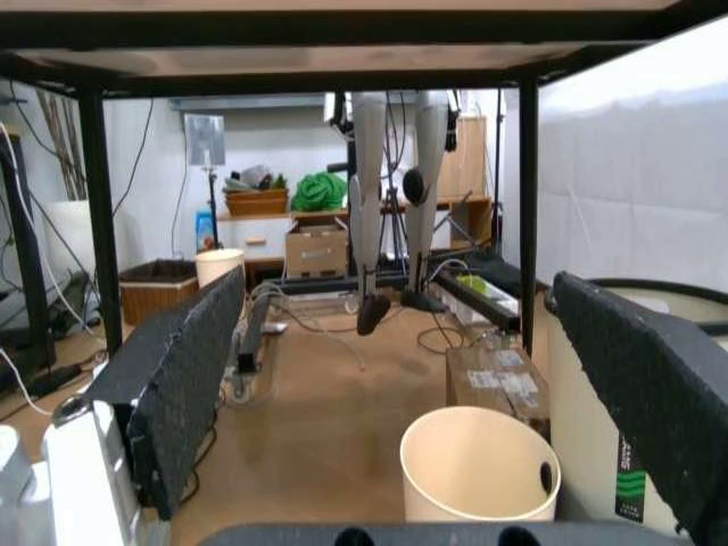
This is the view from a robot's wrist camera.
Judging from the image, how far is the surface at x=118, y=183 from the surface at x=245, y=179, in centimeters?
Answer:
About 90 centimeters.
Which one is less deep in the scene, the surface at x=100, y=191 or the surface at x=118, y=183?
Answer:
The surface at x=100, y=191.
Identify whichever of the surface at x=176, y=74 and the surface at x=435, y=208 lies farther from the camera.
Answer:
The surface at x=435, y=208.
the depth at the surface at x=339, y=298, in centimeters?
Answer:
About 211 centimeters.
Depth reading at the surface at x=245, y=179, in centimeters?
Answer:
About 226 centimeters.
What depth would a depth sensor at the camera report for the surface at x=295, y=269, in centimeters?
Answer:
About 213 centimeters.
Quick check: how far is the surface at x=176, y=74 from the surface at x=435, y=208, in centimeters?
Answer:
About 84 centimeters.
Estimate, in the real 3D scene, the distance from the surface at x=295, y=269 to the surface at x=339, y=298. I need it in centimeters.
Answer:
About 29 centimeters.
